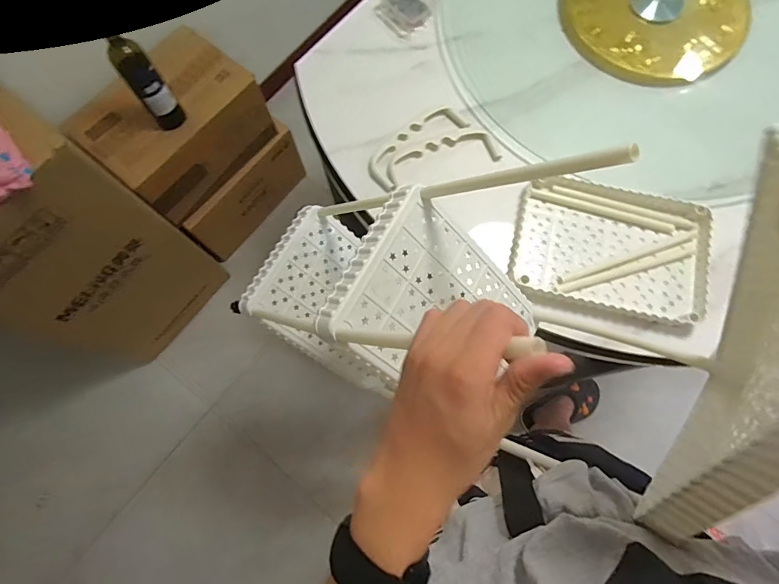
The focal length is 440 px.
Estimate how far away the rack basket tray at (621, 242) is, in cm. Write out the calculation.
Edges: (514, 229), (708, 272)
True size ≈ 31.1 cm
Size in pixels = √((708 - 514)² + (272 - 229)²) = 199 px
Distance from the camera = focal length · true size / size in pixels = 440 · 31.1 / 199 = 68.8 cm
